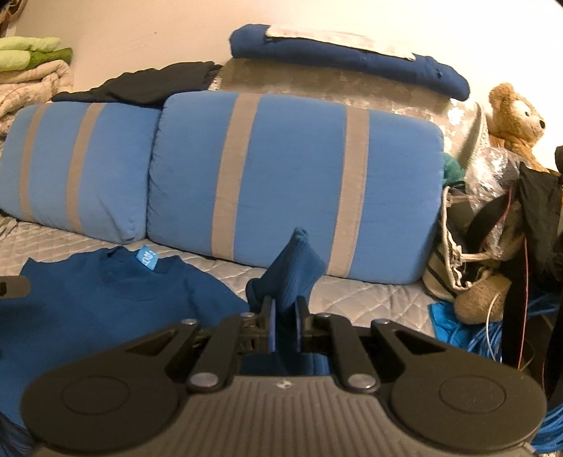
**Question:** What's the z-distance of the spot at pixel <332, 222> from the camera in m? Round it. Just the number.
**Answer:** 0.46

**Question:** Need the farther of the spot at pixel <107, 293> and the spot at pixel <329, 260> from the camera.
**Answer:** spot at pixel <329, 260>

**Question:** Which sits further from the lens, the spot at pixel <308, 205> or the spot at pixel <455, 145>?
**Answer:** spot at pixel <455, 145>

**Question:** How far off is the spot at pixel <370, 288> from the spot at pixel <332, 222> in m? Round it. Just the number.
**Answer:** 0.14

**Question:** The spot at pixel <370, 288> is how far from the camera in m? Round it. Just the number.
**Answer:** 0.47

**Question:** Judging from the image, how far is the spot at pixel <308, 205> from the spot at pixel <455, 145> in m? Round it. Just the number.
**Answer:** 0.42

